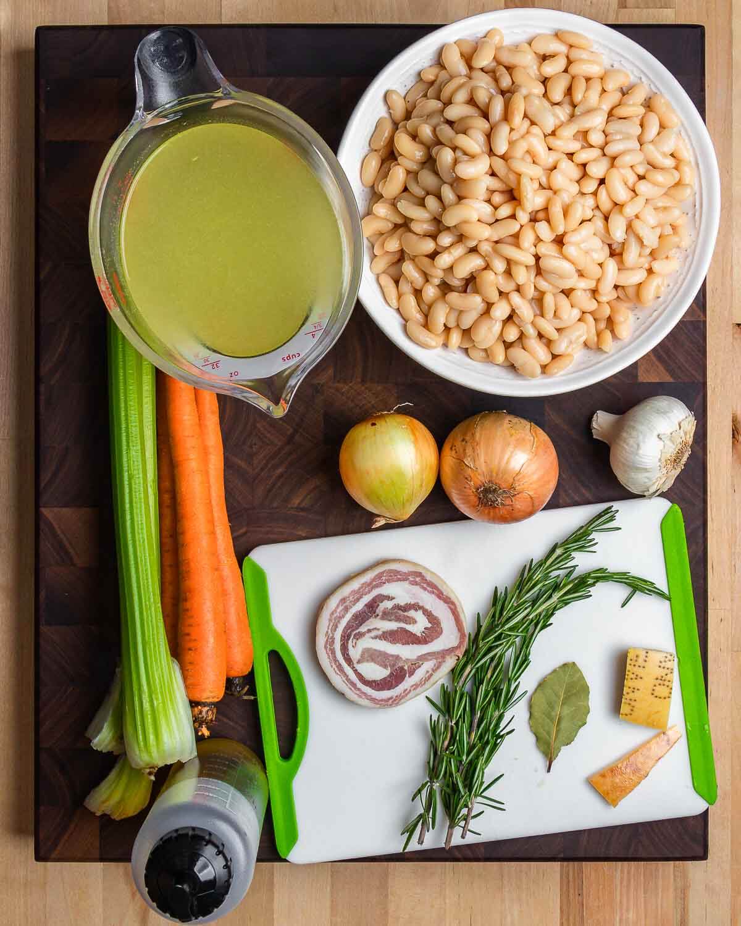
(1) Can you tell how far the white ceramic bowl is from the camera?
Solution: approx. 728 mm
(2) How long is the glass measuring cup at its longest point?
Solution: approx. 220 mm
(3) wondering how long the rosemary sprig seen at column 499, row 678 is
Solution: approx. 250 mm
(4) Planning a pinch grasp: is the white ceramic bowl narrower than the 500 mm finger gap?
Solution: yes
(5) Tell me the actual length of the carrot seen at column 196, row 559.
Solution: approx. 214 mm
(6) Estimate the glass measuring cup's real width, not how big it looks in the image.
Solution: approx. 146 mm
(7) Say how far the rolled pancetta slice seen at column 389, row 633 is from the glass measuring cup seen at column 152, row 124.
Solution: approx. 343 mm
